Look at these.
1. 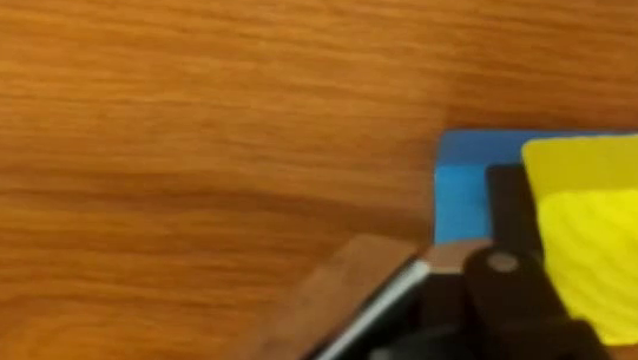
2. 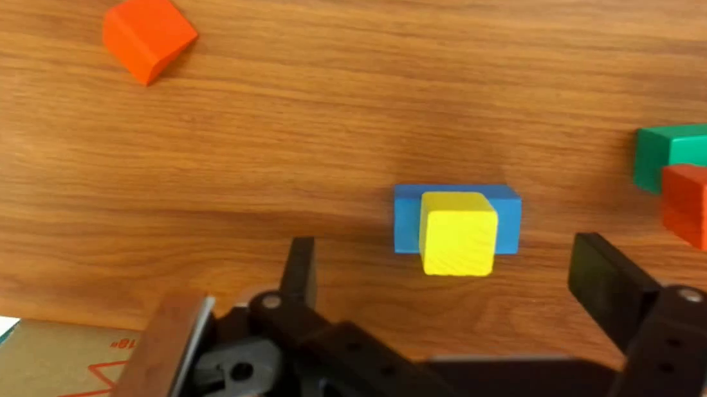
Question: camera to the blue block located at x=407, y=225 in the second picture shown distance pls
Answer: 244 mm.

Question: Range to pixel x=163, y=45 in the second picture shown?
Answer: 230 mm, roughly.

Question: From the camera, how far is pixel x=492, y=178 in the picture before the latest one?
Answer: Close to 155 mm.

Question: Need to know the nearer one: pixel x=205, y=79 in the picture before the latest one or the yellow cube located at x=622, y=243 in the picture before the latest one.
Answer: The closer one is the yellow cube located at x=622, y=243 in the picture before the latest one.

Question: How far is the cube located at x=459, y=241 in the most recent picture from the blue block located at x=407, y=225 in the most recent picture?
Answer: Roughly 37 mm in a straight line.

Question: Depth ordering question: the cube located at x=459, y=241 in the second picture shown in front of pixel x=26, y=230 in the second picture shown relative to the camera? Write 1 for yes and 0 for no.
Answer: 1

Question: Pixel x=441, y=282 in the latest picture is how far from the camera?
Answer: That's 285 mm.

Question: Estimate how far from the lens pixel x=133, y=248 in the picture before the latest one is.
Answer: It's about 244 mm away.

